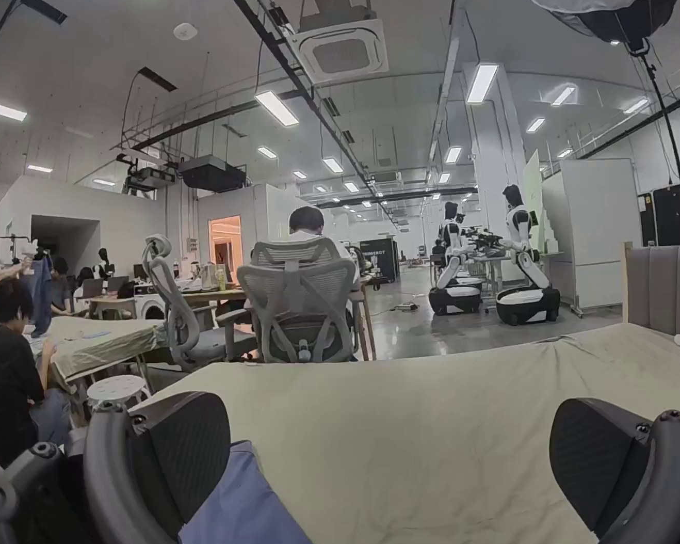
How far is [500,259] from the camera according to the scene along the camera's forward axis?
11.091ft

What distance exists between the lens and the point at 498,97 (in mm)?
5045

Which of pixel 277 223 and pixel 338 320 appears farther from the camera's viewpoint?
pixel 277 223

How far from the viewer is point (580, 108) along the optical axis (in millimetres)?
5143

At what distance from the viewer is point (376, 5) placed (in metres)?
3.48

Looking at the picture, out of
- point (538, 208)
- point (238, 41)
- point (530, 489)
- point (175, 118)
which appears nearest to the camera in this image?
point (530, 489)

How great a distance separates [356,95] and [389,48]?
1827 mm

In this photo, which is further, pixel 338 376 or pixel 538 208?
pixel 538 208

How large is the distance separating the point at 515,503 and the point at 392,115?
324.11 inches

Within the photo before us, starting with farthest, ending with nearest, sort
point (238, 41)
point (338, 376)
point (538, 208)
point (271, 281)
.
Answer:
point (238, 41) > point (538, 208) > point (271, 281) > point (338, 376)

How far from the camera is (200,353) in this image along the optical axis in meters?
1.66

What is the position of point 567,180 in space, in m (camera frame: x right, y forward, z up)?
(2.465, 2.446, 1.003)

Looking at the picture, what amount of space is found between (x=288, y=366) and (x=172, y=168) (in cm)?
742.3

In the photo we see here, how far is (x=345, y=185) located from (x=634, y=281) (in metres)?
7.95

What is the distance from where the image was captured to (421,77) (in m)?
5.55

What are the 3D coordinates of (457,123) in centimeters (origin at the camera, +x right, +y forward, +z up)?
(286.7, 635.9, 376.8)

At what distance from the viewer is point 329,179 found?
8.27 meters

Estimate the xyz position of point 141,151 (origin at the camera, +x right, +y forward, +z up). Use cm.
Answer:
(-461.3, 541.5, 259.1)

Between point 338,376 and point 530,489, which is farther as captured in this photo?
point 338,376

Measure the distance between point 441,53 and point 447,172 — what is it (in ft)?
11.11

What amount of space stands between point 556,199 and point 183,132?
832.9 centimetres

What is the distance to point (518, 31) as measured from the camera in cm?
356.2

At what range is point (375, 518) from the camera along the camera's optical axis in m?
0.37
